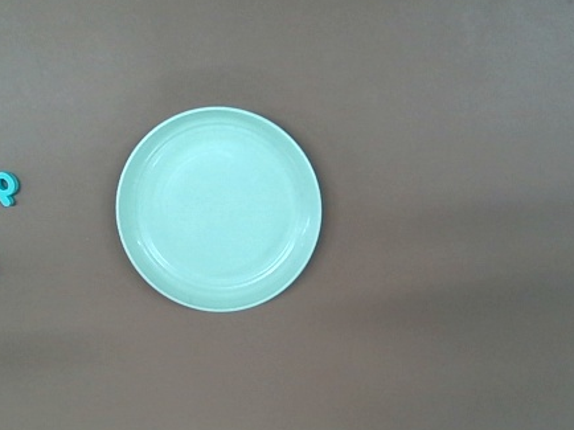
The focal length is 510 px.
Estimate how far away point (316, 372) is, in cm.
56.6
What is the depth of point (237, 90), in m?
0.484
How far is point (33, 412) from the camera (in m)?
0.592
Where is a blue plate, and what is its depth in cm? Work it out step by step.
Pixel: (220, 196)
Edges: (218, 107), (218, 311)
Size in pixels = 311 − 107 = 204 px
Actual size ≈ 19.9 cm
Distance = focal length × actual size / size in pixels = 510 × 19.9 / 204 = 49.8 cm
